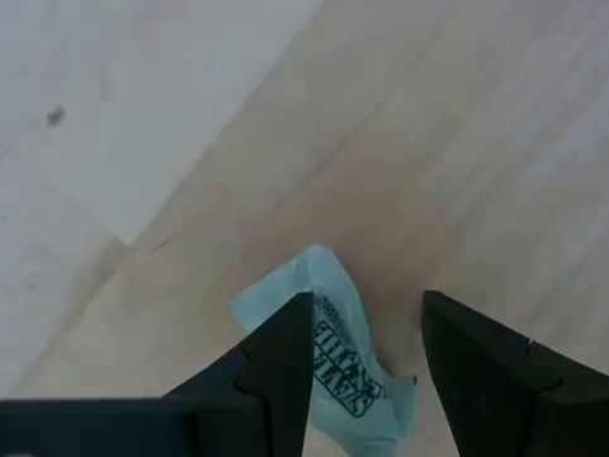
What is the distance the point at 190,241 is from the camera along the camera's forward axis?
0.352ft

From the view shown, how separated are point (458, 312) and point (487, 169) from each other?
1.40 inches

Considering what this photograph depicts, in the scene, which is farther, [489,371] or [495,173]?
[495,173]

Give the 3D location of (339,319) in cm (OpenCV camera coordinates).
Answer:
(0.9, 2.3, 10.3)

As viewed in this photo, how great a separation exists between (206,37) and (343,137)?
0.04 meters

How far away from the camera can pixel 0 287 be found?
0.12m

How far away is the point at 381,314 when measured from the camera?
0.341ft

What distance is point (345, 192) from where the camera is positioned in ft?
0.33

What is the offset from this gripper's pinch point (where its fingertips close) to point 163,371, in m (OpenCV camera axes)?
(-0.054, 0.018, 0.004)

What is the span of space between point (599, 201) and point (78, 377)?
14.4 centimetres

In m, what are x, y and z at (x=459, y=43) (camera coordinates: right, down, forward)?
(0.036, -0.043, 0.094)

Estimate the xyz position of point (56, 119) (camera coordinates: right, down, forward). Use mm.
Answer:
(-63, -28, 107)

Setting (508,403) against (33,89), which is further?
(33,89)

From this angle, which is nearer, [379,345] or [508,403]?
[508,403]

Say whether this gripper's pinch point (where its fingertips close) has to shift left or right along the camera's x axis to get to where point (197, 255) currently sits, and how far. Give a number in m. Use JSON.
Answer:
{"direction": "left", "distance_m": 0.044}

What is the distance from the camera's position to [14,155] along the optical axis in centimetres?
11.0

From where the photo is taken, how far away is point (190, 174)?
105mm

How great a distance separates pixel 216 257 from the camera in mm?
107

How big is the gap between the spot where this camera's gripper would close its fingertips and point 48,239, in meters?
0.09

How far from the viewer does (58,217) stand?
0.363 ft

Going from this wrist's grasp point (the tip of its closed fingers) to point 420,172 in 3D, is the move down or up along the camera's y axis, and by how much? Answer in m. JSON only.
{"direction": "up", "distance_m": 0.034}

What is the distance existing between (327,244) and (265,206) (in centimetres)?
1.8

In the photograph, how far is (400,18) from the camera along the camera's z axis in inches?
3.74

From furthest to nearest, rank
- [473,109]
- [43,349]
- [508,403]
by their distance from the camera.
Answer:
[43,349], [473,109], [508,403]

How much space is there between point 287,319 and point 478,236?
51 millimetres

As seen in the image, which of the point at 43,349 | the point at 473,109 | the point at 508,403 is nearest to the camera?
the point at 508,403
